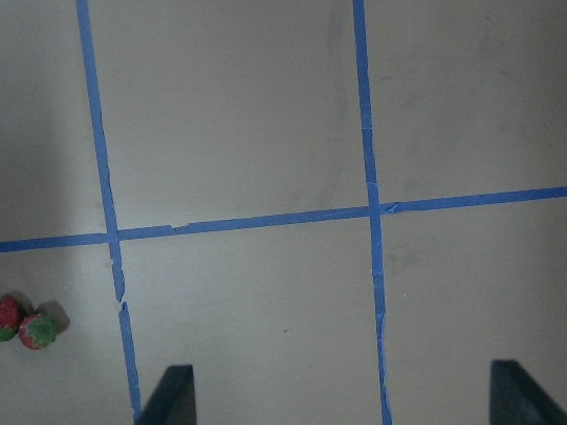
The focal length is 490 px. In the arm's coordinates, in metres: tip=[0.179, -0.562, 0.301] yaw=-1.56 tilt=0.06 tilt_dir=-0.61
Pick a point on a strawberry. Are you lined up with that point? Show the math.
Strawberry: pixel (1, 320)
Going straight down, the gripper lands at: (308, 242)
Gap right in the picture ≈ -0.275 m
Gap up in the picture ≈ -0.060 m
Picture right, in the arm's axes = (cos(yaw), sin(yaw)) = (cos(-1.56), sin(-1.56)) = (0.011, -1.000)
Picture up, in the arm's axes = (-sin(yaw), cos(yaw)) = (1.000, 0.011)
Move = gap right × picture right + gap up × picture up = -0.275 × (0.011, -1.000) + (-0.060) × (1.000, 0.011) = (-0.063, 0.274) m
New position = tip + move = (0.179, -0.562) + (-0.063, 0.274) = (0.116, -0.288) m
Distance to move = √((-0.063)² + 0.274²) = 0.281 m
Lined up (within 0.02 m)? 0.281 ≥ 0.02, so no
